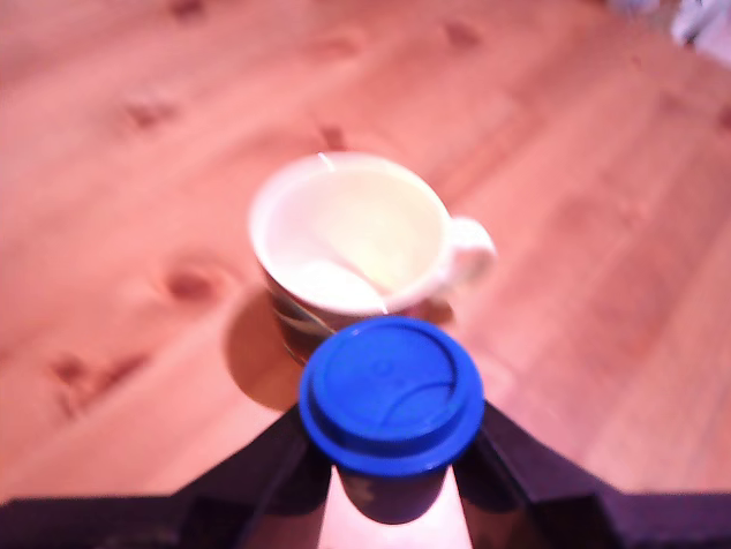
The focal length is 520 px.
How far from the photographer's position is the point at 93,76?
375 mm

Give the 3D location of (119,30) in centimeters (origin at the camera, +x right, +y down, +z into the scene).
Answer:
(-19.2, -19.1, 41.0)

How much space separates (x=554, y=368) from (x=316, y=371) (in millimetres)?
212

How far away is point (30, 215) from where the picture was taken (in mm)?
299

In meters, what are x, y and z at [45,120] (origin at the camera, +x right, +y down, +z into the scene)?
(-0.209, -0.101, 0.344)

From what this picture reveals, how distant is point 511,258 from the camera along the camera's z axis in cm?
31.6

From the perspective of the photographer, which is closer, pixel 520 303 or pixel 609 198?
pixel 520 303

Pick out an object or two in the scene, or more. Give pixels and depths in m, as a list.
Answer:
- small bright-blue cup-shaped coffee capsule (392, 395): 0.093 m

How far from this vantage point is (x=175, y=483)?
0.226 metres

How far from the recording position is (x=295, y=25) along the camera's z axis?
437 mm

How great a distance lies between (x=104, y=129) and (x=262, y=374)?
0.678 feet

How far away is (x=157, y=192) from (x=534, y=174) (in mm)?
246

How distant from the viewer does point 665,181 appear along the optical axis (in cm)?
37.0

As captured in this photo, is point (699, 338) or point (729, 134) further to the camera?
point (729, 134)

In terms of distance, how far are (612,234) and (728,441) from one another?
0.133 metres

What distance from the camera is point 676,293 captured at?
313 mm

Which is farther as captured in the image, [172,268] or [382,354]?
[172,268]

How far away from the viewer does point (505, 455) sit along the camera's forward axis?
0.091m
